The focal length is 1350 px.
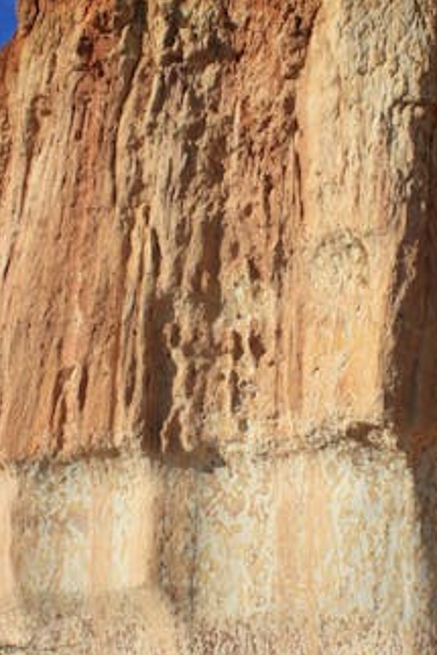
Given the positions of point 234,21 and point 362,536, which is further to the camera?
point 234,21

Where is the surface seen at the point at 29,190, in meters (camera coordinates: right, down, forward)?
(-2.37, -1.73, 17.30)

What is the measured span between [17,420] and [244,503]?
2974mm

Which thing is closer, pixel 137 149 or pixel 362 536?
pixel 362 536

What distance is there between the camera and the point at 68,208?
1655 centimetres

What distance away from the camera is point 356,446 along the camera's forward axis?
14122 millimetres

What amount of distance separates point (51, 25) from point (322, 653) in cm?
880

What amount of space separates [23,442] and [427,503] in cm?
481

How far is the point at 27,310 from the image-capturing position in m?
16.3

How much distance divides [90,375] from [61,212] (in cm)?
221

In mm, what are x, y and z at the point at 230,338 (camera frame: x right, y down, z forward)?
(141, 128, 15341)

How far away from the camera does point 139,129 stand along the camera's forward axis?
16.4 meters

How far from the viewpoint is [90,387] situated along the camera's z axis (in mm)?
15548

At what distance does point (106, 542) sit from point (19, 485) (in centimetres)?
136

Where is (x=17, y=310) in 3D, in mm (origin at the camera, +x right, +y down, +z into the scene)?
(-2410, -204, 16462)

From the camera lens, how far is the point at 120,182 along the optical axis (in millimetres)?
16283

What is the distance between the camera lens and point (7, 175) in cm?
1831

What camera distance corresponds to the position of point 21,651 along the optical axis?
1486 cm

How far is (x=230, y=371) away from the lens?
15.3 meters

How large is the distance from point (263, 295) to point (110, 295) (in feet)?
5.90
